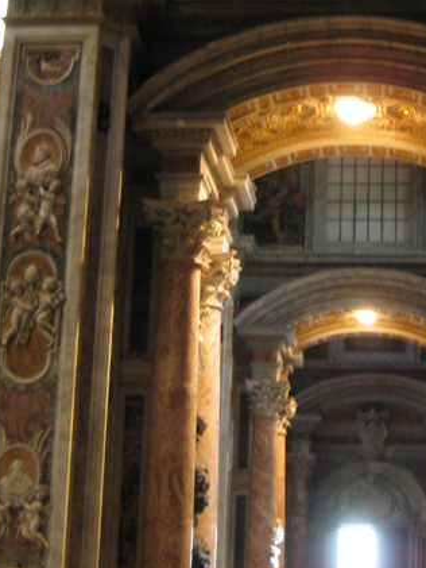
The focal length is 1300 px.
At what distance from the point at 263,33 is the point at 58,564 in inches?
249

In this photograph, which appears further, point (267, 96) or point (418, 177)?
point (418, 177)

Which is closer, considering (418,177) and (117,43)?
(117,43)

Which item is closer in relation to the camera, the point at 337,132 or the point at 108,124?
the point at 108,124

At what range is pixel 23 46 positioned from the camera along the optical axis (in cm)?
1379

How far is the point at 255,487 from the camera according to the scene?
2487cm

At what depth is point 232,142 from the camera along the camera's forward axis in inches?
621

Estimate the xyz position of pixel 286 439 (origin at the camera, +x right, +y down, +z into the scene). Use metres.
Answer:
(1.88, 3.94, 33.29)

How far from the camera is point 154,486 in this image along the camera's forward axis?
46.9 feet

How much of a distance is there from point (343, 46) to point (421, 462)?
74.8ft

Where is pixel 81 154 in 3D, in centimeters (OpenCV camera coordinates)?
(-135, -133, 1338)

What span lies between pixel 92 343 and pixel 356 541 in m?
25.5

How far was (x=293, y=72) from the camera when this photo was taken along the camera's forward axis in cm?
1503

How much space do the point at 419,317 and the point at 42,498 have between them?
11.9m

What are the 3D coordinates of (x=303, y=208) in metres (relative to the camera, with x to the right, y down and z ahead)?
(1.70, -1.41, 24.32)

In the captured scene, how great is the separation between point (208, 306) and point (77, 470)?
4.89 meters

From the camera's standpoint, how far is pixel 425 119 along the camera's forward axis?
641 inches

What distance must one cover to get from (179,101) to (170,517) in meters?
4.67

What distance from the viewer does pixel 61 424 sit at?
12689 millimetres

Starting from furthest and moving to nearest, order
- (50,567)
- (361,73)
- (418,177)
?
(418,177) → (361,73) → (50,567)

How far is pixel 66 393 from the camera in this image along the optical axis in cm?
1274

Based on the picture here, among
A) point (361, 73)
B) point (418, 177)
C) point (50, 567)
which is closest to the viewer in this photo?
point (50, 567)

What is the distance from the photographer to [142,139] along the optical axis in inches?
603
